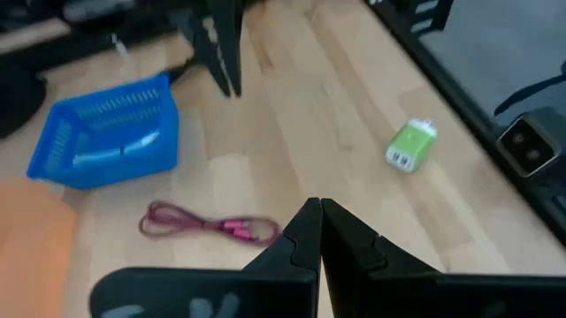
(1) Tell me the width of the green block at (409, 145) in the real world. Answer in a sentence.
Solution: The breadth of the green block at (409, 145) is about 0.039m.
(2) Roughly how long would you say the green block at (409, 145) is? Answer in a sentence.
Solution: The longest measurement of the green block at (409, 145) is around 0.055m.
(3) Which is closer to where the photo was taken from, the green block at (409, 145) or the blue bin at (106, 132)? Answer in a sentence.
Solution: From the camera's viewpoint, the closer of the green block at (409, 145) and the blue bin at (106, 132) is the green block.
